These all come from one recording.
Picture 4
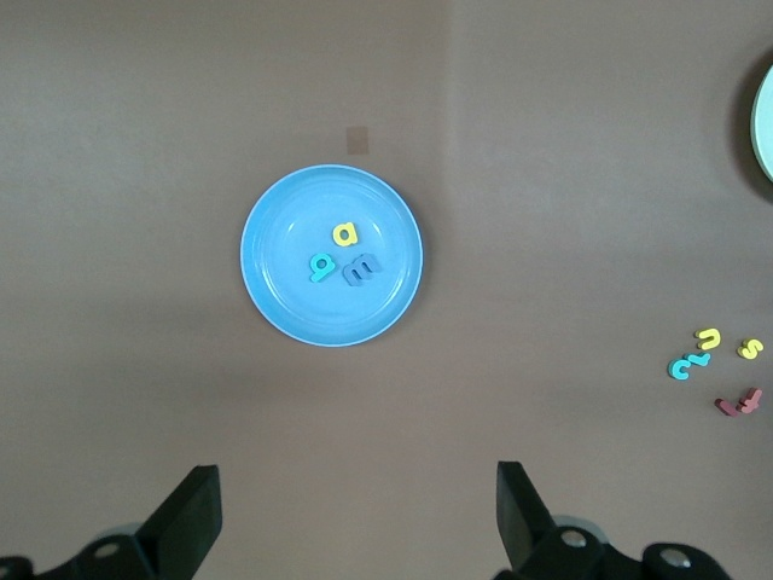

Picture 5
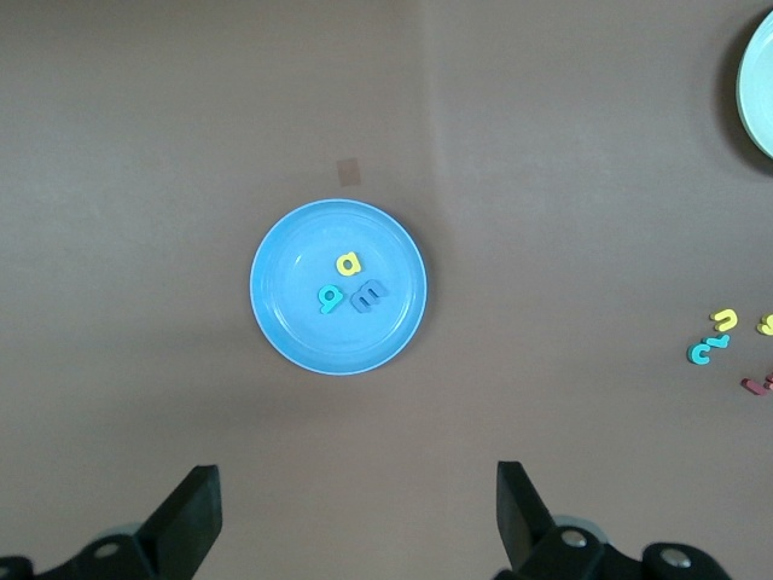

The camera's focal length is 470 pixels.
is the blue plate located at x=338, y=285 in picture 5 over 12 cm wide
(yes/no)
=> Yes.
